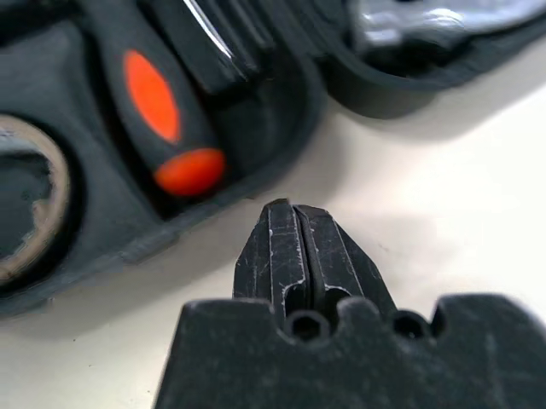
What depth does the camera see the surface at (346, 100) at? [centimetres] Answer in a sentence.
The surface at (346, 100) sits 12.9 cm from the camera.
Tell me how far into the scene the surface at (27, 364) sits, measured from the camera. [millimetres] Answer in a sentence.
The camera sees the surface at (27, 364) at a depth of 107 mm.
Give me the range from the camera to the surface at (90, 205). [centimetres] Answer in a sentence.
From where the picture was taken, the surface at (90, 205) is about 10.3 cm away.
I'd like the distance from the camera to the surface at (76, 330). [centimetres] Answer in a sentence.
The surface at (76, 330) sits 11.1 cm from the camera.
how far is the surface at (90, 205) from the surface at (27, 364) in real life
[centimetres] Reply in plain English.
Straight-line distance, the surface at (27, 364) to the surface at (90, 205): 5.6 cm.
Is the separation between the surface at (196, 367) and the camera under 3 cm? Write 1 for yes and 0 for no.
0
